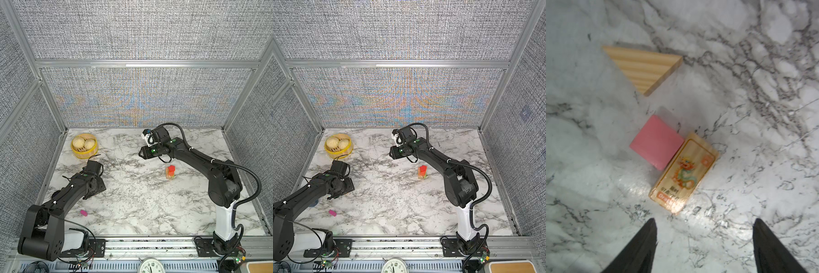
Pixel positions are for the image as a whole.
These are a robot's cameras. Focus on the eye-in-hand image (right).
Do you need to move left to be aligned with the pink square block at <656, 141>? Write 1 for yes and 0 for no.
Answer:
1
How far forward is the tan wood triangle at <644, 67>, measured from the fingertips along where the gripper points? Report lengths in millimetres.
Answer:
58 mm
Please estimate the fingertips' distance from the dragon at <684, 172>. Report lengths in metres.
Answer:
0.041 m
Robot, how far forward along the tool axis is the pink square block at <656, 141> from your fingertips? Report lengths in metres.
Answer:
0.042 m
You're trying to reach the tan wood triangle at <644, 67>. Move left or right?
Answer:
left
